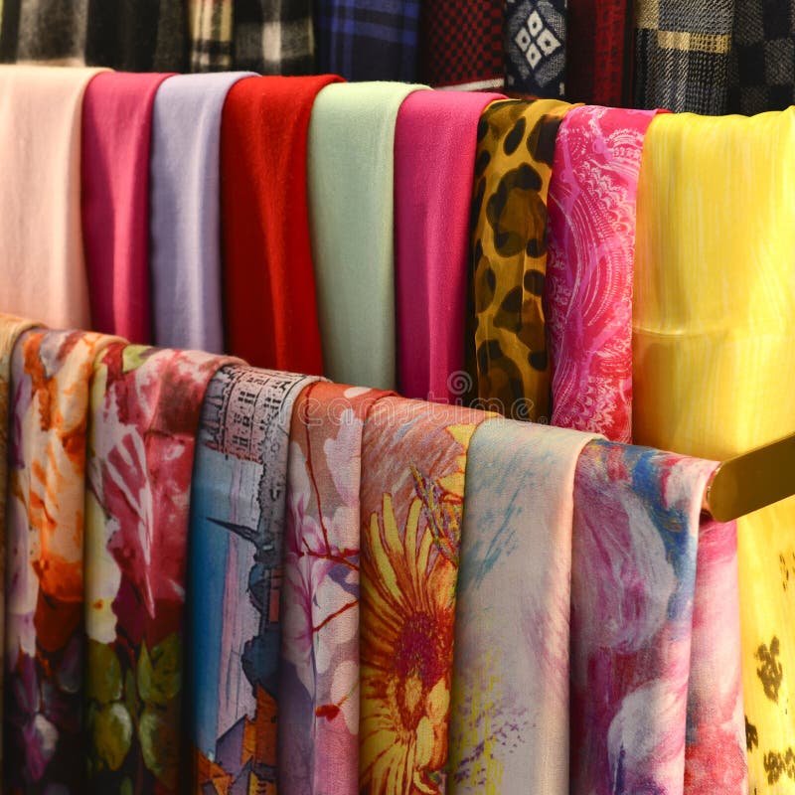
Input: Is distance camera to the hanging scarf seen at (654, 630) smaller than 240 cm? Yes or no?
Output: Yes.
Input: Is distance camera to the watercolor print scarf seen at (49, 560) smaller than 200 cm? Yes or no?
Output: Yes.
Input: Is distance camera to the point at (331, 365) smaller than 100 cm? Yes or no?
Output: No.
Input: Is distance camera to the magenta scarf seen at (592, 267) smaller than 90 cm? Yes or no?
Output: No.
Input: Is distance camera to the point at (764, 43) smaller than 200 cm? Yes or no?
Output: Yes.
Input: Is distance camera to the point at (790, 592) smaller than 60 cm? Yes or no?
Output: No.
